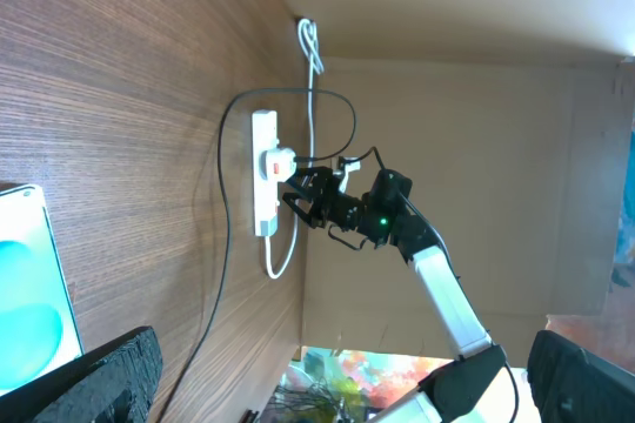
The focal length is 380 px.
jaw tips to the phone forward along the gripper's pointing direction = 10 centimeters
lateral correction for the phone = Left: 20 centimeters
